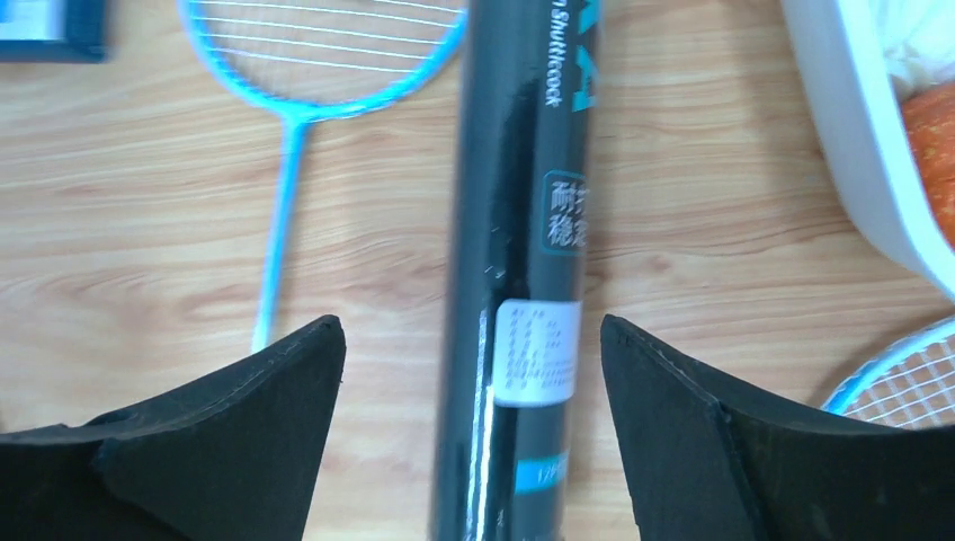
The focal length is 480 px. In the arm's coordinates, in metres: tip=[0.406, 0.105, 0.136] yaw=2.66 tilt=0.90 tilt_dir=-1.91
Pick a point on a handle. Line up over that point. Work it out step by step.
Handle: at (296, 126)
Spot straight below the gripper: (484, 312)
Error right in the picture ≈ -0.118 m
Error up in the picture ≈ 0.102 m
Picture right, in the arm's axes = (cos(yaw), sin(yaw)) = (cos(2.66), sin(2.66)) = (-0.886, 0.463)
Picture up, in the arm's axes = (-sin(yaw), cos(yaw)) = (-0.463, -0.886)
Move = error right × picture right + error up × picture up = -0.118 × (-0.886, 0.463) + 0.102 × (-0.463, -0.886) = (0.057, -0.145) m
Goal = tip + move = (0.406, 0.105) + (0.057, -0.145) = (0.463, -0.040) m
Distance to move = √(0.057² + (-0.145)²) = 0.156 m
Lined up before the move (within 0.02 m)? 0.156 ≥ 0.02, so no
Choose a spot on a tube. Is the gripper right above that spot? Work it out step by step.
Tube: at (528, 78)
Spot straight below the gripper: (484, 312)
Error right in the picture ≈ 0.020 m
Error up in the picture ≈ 0.098 m
Picture right, in the arm's axes = (cos(yaw), sin(yaw)) = (cos(2.66), sin(2.66)) = (-0.886, 0.463)
Picture up, in the arm's axes = (-sin(yaw), cos(yaw)) = (-0.463, -0.886)
Move = error right × picture right + error up × picture up = 0.020 × (-0.886, 0.463) + 0.098 × (-0.463, -0.886) = (-0.063, -0.078) m
Goal = tip + move = (0.406, 0.105) + (-0.063, -0.078) = (0.343, 0.027) m
Distance to move = √((-0.063)² + (-0.078)²) = 0.100 m
Lined up (within 0.02 m)? 0.100 ≥ 0.02, so no
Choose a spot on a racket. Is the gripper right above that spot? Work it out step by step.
Racket: at (323, 59)
Spot straight below the gripper: (484, 312)
Error right in the picture ≈ -0.104 m
Error up in the picture ≈ 0.143 m
Picture right, in the arm's axes = (cos(yaw), sin(yaw)) = (cos(2.66), sin(2.66)) = (-0.886, 0.463)
Picture up, in the arm's axes = (-sin(yaw), cos(yaw)) = (-0.463, -0.886)
Move = error right × picture right + error up × picture up = -0.104 × (-0.886, 0.463) + 0.143 × (-0.463, -0.886) = (0.026, -0.175) m
Goal = tip + move = (0.406, 0.105) + (0.026, -0.175) = (0.432, -0.070) m
Distance to move = √(0.026² + (-0.175)²) = 0.177 m
Lined up (within 0.02 m)? 0.177 ≥ 0.02, so no
